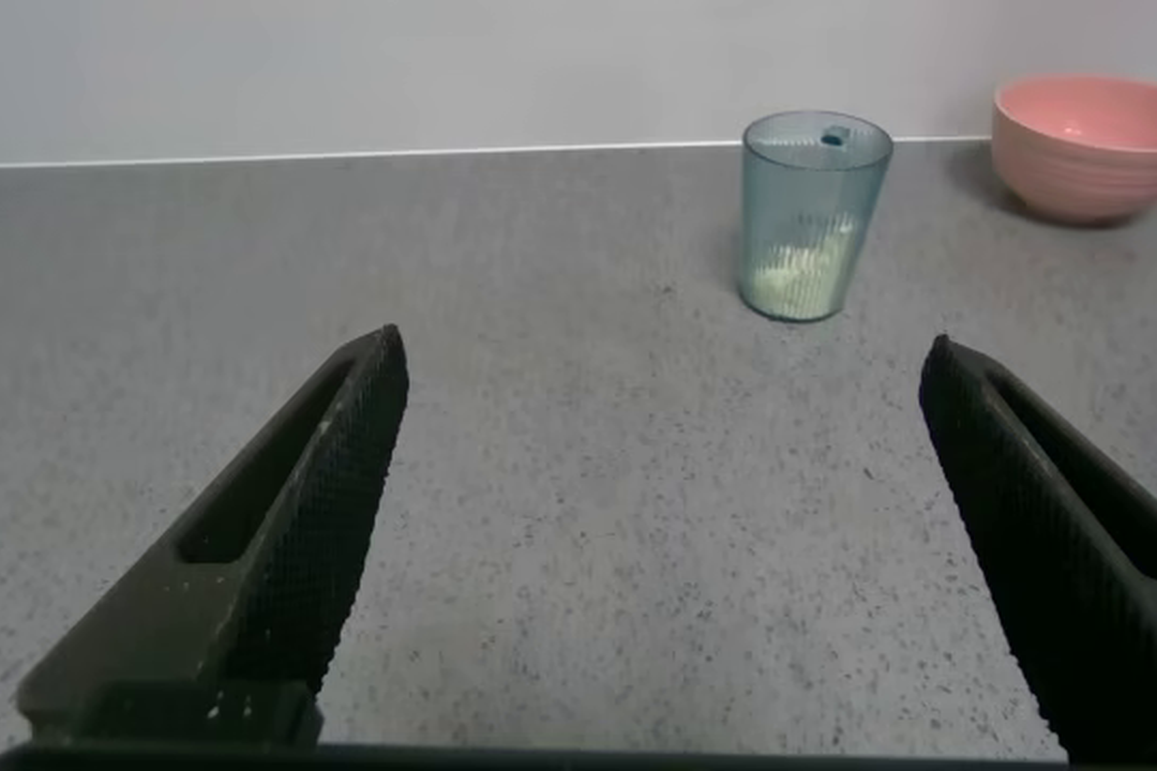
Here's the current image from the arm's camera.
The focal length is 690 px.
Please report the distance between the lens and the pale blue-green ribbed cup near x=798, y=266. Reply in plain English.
Along the camera's viewing axis, the pale blue-green ribbed cup near x=798, y=266 is 16.4 in out.
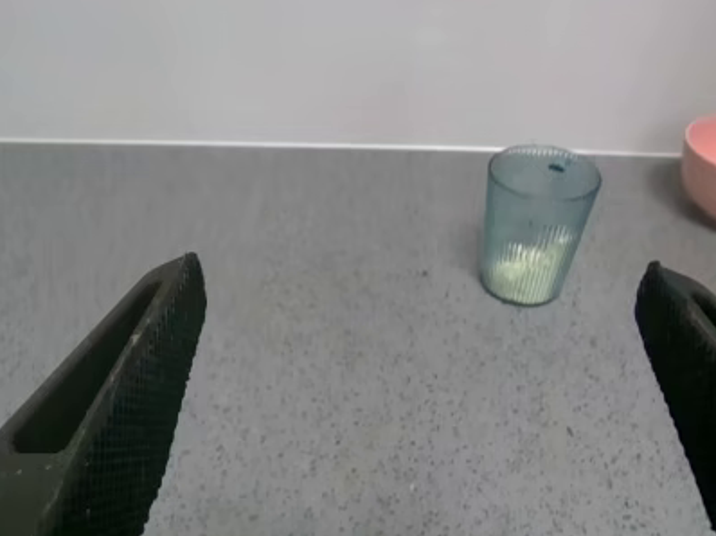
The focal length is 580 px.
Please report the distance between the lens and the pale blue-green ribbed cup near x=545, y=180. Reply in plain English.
Along the camera's viewing axis, the pale blue-green ribbed cup near x=545, y=180 is 18.8 in out.
